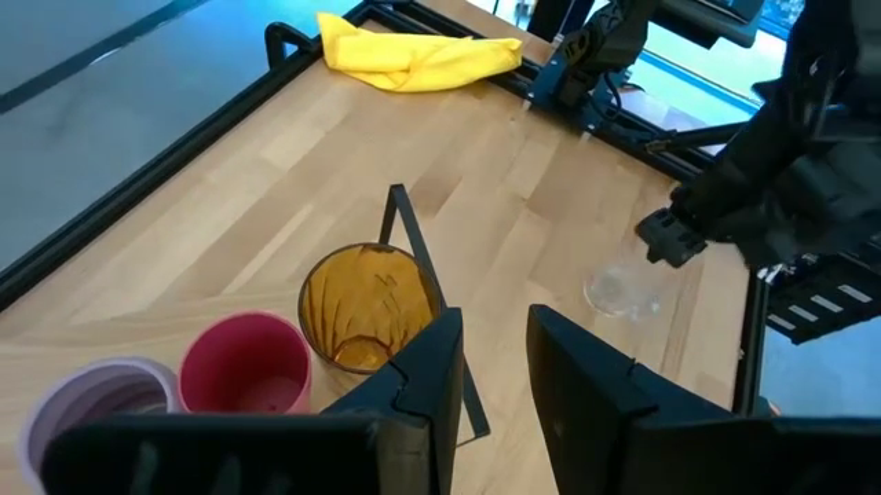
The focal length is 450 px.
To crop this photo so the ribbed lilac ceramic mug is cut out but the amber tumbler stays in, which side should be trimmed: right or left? Left.
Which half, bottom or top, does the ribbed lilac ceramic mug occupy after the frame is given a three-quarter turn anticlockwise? Top.
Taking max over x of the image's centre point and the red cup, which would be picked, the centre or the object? The centre.
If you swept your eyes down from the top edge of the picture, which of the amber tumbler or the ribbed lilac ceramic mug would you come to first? The amber tumbler.
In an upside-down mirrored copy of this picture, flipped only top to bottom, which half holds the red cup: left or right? Left.
